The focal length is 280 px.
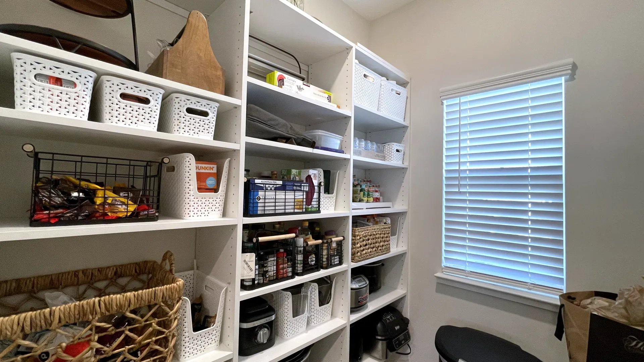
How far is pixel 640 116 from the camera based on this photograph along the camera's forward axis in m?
1.28

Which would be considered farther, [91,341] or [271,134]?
[271,134]

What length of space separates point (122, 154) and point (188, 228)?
397mm

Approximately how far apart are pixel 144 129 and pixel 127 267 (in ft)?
1.92

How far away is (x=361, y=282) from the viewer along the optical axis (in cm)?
167

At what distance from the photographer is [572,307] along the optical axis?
1087 mm

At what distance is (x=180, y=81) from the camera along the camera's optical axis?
0.93m

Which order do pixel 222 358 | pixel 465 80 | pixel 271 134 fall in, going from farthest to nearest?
1. pixel 465 80
2. pixel 271 134
3. pixel 222 358

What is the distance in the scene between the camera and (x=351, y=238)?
152cm

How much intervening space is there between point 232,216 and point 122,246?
1.48 feet

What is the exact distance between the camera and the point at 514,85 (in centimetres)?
158

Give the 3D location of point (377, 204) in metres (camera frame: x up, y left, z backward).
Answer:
(-0.15, -0.36, -1.79)

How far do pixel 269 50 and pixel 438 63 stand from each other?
1.15 meters

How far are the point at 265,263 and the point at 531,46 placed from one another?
1841 mm

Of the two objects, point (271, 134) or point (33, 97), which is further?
point (271, 134)

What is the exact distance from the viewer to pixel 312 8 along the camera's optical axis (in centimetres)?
183

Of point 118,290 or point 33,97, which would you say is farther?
point 118,290

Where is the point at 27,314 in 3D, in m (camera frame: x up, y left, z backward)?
(-0.31, 0.67, -0.63)

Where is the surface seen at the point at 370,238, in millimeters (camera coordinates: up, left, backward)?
(-341, -291, -1652)

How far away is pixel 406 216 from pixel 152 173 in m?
1.59

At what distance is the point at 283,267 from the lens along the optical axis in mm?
1214

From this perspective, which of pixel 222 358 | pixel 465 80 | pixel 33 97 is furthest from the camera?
pixel 465 80

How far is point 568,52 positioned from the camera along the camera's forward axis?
1.46 m
